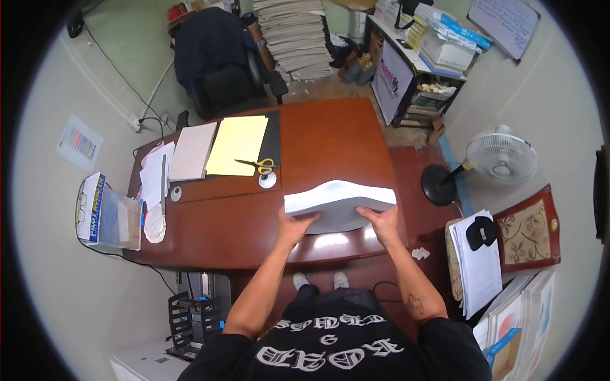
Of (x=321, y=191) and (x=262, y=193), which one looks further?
(x=262, y=193)

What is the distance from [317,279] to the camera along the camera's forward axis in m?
1.273

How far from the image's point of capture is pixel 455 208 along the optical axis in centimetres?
130.2

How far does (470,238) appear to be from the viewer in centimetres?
80.5

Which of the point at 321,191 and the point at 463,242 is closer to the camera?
the point at 321,191

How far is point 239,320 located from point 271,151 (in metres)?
0.594

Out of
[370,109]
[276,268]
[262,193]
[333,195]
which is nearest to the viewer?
[333,195]

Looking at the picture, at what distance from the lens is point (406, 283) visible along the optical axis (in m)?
0.347

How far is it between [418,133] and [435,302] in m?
1.631

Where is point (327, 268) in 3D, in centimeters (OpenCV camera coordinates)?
(13.3, 57.6, 142.6)

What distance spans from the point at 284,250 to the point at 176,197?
0.612 m

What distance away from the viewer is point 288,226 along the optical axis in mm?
417

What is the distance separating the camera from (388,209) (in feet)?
1.331

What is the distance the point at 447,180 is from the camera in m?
1.349

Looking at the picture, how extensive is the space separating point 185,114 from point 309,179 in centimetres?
94.8

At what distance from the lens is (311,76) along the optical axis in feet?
6.025

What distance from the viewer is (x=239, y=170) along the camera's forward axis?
70.6 centimetres

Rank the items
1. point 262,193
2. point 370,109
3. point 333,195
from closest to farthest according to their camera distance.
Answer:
1. point 333,195
2. point 262,193
3. point 370,109

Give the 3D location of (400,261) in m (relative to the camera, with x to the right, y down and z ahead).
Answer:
(0.195, 0.145, 0.371)

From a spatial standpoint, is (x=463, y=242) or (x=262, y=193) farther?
(x=463, y=242)

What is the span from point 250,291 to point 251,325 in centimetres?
7.6

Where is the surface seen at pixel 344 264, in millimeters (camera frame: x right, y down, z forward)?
(268, 559, 1454)

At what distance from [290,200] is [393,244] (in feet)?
0.794
